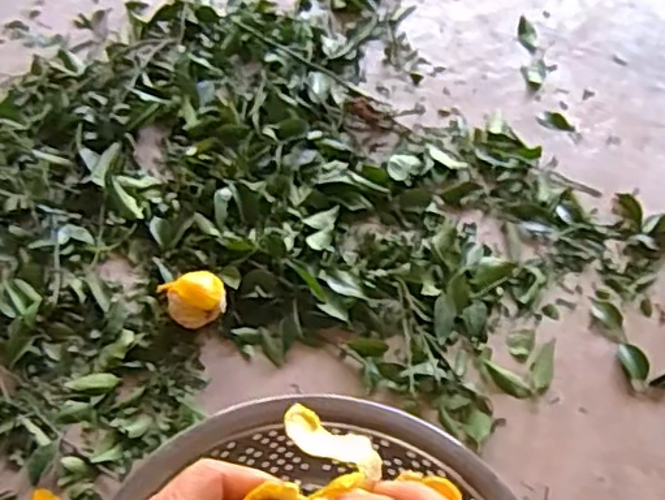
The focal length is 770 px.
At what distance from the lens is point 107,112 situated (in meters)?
1.043

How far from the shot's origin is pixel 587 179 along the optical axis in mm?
1082

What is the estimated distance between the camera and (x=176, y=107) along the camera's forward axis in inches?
41.83

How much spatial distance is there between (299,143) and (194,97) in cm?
16.4

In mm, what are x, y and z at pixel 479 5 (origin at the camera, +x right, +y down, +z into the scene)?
(214, -357, 1252)

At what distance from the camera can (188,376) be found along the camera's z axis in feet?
2.806

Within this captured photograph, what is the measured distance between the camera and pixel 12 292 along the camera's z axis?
2.897 feet

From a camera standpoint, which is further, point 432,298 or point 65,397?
point 432,298

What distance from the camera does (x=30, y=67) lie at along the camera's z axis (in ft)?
3.622

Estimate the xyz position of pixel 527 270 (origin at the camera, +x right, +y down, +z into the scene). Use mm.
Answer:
(235, 31, 975)

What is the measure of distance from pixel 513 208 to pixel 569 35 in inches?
13.33

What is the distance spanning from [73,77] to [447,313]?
0.607 meters

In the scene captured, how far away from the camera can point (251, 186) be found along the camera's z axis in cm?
99.9

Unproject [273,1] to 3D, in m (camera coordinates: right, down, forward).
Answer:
(-0.094, -0.360, 1.210)

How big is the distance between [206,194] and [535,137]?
459 millimetres

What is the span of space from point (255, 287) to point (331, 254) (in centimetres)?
10.7

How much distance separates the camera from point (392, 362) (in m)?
0.886

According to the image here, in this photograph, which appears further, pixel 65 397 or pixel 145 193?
pixel 145 193

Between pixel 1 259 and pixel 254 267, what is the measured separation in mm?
307

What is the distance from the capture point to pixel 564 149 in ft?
3.634
